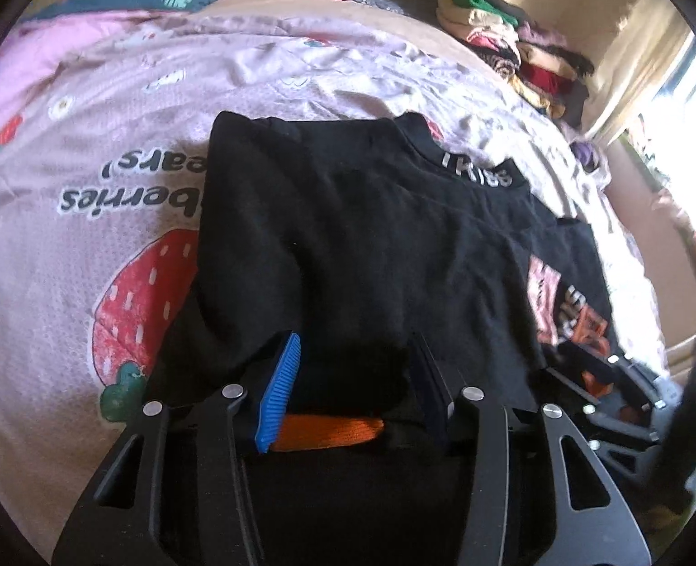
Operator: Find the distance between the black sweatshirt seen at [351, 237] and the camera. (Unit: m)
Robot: 0.132 m
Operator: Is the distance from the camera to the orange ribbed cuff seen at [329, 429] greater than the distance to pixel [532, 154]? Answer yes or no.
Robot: no
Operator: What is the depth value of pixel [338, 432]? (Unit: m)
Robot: 0.096 m
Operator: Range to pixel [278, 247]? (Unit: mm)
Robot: 116 mm
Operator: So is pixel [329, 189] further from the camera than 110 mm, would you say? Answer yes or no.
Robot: yes
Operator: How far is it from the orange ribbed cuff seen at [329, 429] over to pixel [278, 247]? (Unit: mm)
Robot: 77 mm
